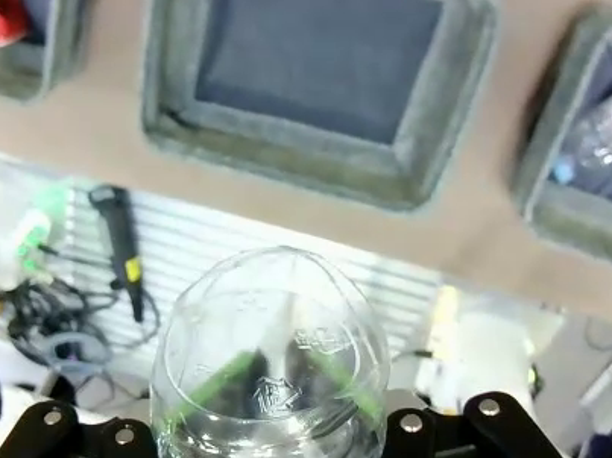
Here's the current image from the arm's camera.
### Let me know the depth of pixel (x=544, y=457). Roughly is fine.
About 9 cm.

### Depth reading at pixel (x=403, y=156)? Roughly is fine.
55 cm, roughly.

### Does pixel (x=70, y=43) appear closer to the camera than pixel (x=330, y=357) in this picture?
no

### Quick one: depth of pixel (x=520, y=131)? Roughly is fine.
That's 54 cm.

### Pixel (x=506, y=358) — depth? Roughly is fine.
It's about 78 cm away.

